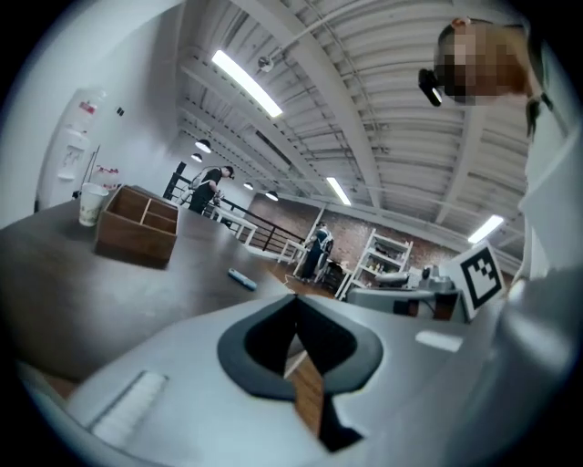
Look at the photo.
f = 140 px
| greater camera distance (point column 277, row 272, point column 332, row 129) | point column 277, row 272 |
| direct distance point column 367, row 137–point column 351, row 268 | 3.24 metres |
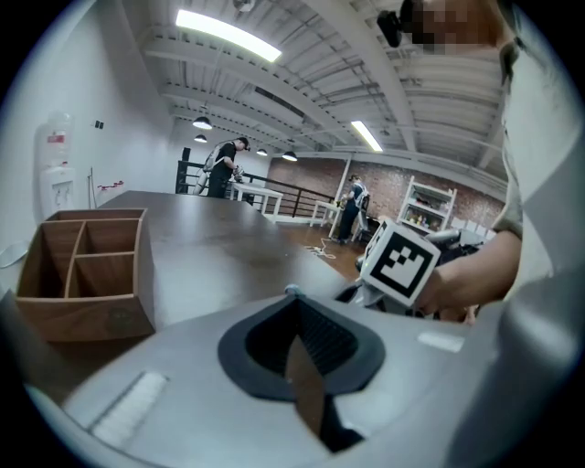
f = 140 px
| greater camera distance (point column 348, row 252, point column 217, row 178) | point column 348, row 252 |
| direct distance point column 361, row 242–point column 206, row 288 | 3.85 metres |
